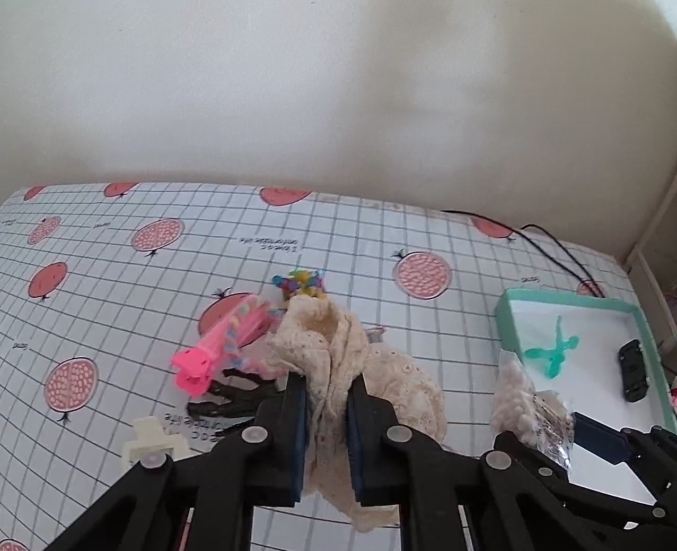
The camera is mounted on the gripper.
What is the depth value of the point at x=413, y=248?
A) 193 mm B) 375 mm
B)
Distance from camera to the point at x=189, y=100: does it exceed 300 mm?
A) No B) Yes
B)
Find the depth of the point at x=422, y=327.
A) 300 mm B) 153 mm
A)
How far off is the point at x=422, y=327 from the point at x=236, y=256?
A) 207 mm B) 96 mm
A)
